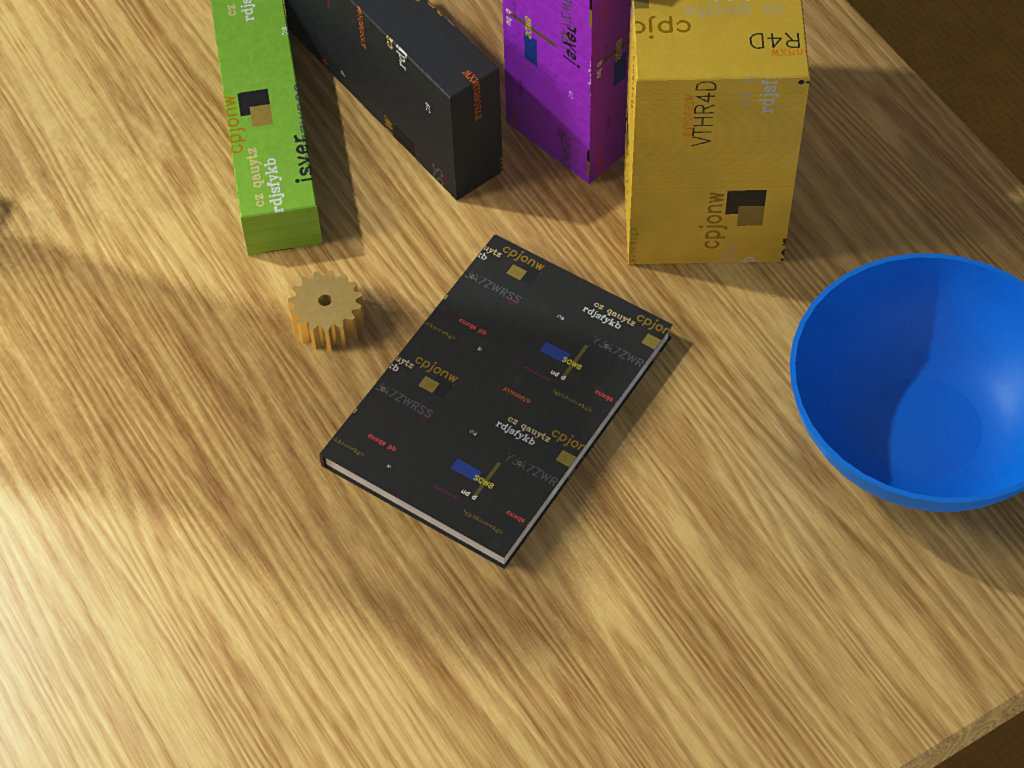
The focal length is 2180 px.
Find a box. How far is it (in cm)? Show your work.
Pixel: (265, 126)
Edges: (228, 128), (301, 116)
Size in pixels = √((301 - 228)² + (128 - 116)²) = 74 px
Actual size ≈ 4.4 cm
Depth = focal length × actual size / size in pixels = 2180 × 4.4 / 74 = 129.6 cm
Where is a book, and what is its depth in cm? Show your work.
Pixel: (497, 399)
Edges: (414, 335), (584, 458)
Size in pixels = √((584 - 414)² + (458 - 335)²) = 210 px
Actual size ≈ 12.2 cm
Depth = focal length × actual size / size in pixels = 2180 × 12.2 / 210 = 126.6 cm
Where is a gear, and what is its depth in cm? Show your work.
Pixel: (326, 310)
Edges: (321, 275), (332, 348)
Size in pixels = √((332 - 321)² + (348 - 275)²) = 74 px
Actual size ≈ 4.2 cm
Depth = focal length × actual size / size in pixels = 2180 × 4.2 / 74 = 123.7 cm
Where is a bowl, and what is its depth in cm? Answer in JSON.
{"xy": [917, 380], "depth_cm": 122.4}
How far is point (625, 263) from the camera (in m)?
1.276
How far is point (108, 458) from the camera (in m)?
1.211
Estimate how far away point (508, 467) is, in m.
1.187
